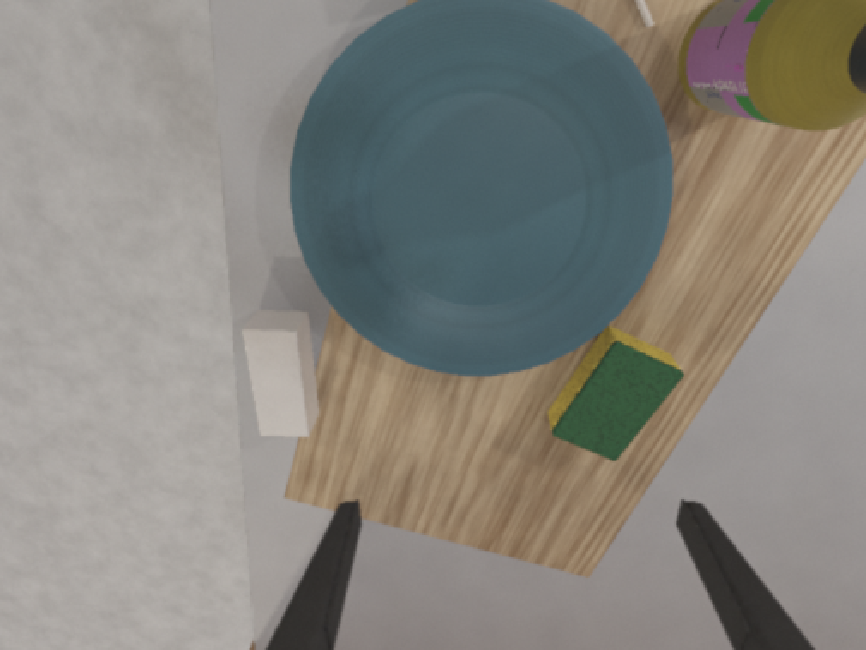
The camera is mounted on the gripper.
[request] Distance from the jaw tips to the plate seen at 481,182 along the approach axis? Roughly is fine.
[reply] The approach-axis offset between the TCP and the plate seen at 481,182 is 28 cm.
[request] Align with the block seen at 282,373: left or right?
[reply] To grasp the block seen at 282,373, the jaws have to slide left.
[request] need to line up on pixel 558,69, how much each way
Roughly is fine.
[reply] Aligning the claw with pixel 558,69 in the tool frame takes 4 cm to the right and 8 cm up.
